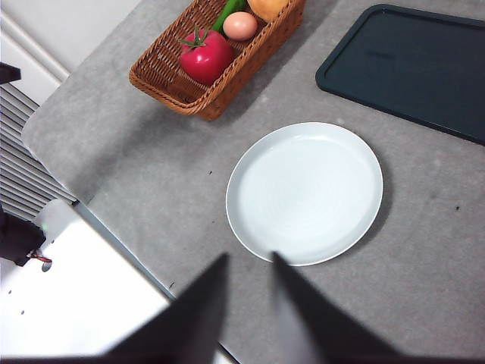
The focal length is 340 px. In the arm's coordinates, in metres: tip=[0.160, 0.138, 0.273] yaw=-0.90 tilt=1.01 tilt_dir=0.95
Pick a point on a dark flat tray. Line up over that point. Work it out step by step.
Dark flat tray: pixel (409, 64)
Going straight down, the gripper lands at: (355, 351)
Gap right in the picture ≈ 0.123 m
Gap up in the picture ≈ 0.327 m
Picture right, in the arm's axes = (cos(yaw), sin(yaw)) = (cos(-0.90), sin(-0.90)) = (0.622, -0.783)
Picture up, in the arm's axes = (-sin(yaw), cos(yaw)) = (0.783, 0.622)
Move = gap right × picture right + gap up × picture up = 0.123 × (0.622, -0.783) + 0.327 × (0.783, 0.622) = (0.333, 0.107) m
Target = tip + move = (0.160, 0.138) + (0.333, 0.107) = (0.493, 0.245) m
Length of the move = √(0.333² + 0.107²) = 0.350 m
Lined up to begin with (within 0.02 m)? 0.350 ≥ 0.02, so no
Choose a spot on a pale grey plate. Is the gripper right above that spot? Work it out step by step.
Pale grey plate: pixel (303, 190)
Going straight down, the gripper lands at: (355, 351)
Gap right in the picture ≈ -0.031 m
Gap up in the picture ≈ 0.175 m
Picture right, in the arm's axes = (cos(yaw), sin(yaw)) = (cos(-0.90), sin(-0.90)) = (0.622, -0.783)
Picture up, in the arm's axes = (-sin(yaw), cos(yaw)) = (0.783, 0.622)
Move = gap right × picture right + gap up × picture up = -0.031 × (0.622, -0.783) + 0.175 × (0.783, 0.622) = (0.118, 0.133) m
Target = tip + move = (0.160, 0.138) + (0.118, 0.133) = (0.278, 0.271) m
Length of the move = √(0.118² + 0.133²) = 0.178 m
Lined up (within 0.02 m)? 0.178 ≥ 0.02, so no
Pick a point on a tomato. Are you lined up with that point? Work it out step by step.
Tomato: pixel (206, 55)
Going straight down, the gripper lands at: (355, 351)
Gap right in the picture ≈ -0.134 m
Gap up in the picture ≈ 0.377 m
Picture right, in the arm's axes = (cos(yaw), sin(yaw)) = (cos(-0.90), sin(-0.90)) = (0.622, -0.783)
Picture up, in the arm's axes = (-sin(yaw), cos(yaw)) = (0.783, 0.622)
Move = gap right × picture right + gap up × picture up = -0.134 × (0.622, -0.783) + 0.377 × (0.783, 0.622) = (0.212, 0.339) m
Target = tip + move = (0.160, 0.138) + (0.212, 0.339) = (0.372, 0.477) m
Length of the move = √(0.212² + 0.339²) = 0.400 m
Lined up (within 0.02 m)? 0.400 ≥ 0.02, so no
